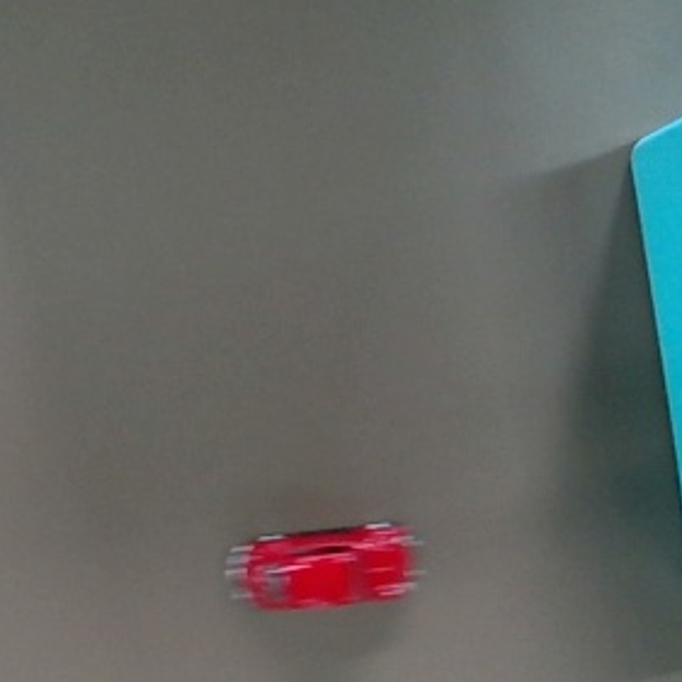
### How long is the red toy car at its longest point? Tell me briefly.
About 0.117m.

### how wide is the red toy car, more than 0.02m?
yep

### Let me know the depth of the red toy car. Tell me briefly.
0.556m from the camera.

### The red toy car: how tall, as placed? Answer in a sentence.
Its top is 0.044m up.

